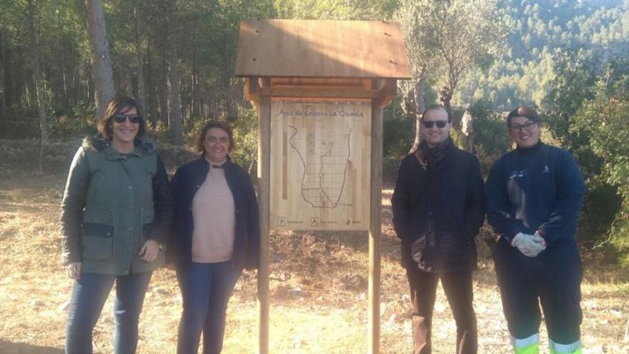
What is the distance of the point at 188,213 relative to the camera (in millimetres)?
3451

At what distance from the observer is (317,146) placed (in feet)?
13.0

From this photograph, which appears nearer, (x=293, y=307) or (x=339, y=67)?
(x=339, y=67)

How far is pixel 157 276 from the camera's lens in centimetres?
700

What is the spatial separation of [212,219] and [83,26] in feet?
89.7

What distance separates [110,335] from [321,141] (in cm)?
281

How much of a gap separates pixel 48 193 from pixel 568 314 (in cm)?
1257

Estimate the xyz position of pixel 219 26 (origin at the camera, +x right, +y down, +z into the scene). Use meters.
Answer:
(-4.93, -7.85, 27.09)

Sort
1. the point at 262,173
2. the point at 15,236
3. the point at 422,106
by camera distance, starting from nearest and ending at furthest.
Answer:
1. the point at 262,173
2. the point at 15,236
3. the point at 422,106

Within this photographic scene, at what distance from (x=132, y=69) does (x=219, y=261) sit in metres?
32.3

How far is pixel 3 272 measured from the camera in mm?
6844

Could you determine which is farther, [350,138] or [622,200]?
[622,200]

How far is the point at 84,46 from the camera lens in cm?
2959

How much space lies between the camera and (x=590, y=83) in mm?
15125

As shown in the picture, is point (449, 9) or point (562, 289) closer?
point (562, 289)

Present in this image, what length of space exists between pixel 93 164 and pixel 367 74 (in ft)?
6.16

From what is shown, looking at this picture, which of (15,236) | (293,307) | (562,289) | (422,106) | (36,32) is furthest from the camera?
(422,106)

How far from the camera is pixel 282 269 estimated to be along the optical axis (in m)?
7.89

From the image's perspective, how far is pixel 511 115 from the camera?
3480mm

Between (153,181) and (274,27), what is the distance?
4.77ft

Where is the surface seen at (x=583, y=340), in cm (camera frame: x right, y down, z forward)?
(252, 153, 488)

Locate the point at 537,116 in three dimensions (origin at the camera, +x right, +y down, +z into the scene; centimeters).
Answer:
(146, -40, 339)

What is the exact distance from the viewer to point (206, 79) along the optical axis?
1428 inches
